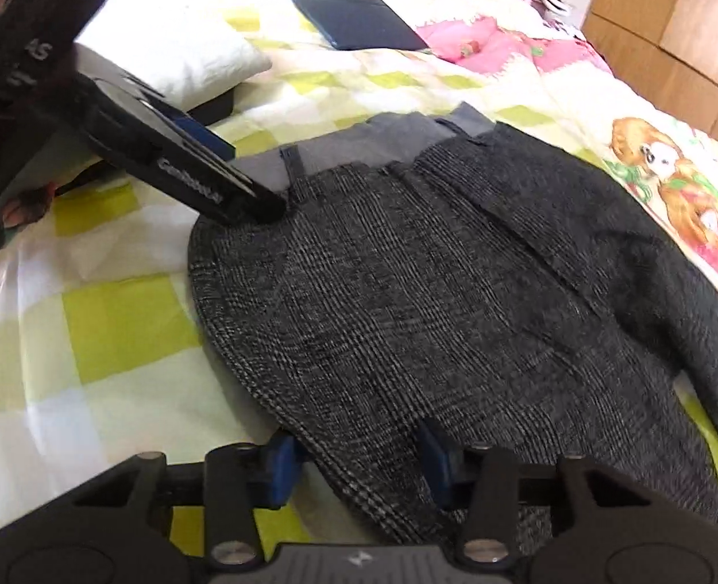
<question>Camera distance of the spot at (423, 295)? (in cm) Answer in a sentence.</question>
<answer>From where the picture was taken, the spot at (423, 295) is about 20.7 centimetres away.</answer>
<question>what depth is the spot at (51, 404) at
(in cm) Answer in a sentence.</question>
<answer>Measured from the camera, the spot at (51, 404) is 13.4 centimetres away.</answer>
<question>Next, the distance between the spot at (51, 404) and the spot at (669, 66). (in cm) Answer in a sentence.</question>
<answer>Measured in 3D, the distance from the spot at (51, 404) to the spot at (669, 66) is 236.5 centimetres.</answer>
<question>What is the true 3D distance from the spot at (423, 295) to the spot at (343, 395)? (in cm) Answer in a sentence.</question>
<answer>The Euclidean distance from the spot at (423, 295) to the spot at (343, 395) measures 6.9 centimetres.</answer>
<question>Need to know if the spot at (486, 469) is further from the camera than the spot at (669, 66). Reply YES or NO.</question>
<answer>NO</answer>
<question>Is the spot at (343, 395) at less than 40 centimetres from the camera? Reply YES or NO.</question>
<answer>YES</answer>
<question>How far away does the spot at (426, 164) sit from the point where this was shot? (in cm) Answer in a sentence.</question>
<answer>The spot at (426, 164) lies at roughly 27.1 centimetres from the camera.</answer>
